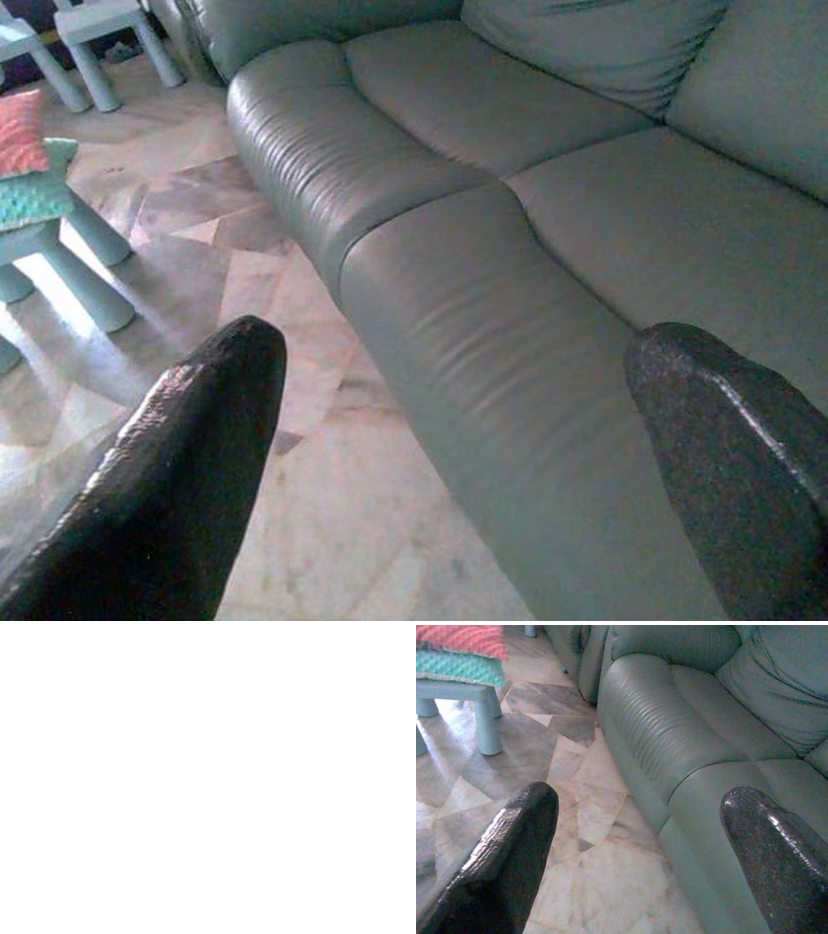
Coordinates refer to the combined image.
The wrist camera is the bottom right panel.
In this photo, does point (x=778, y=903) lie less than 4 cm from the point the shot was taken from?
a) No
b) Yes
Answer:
a
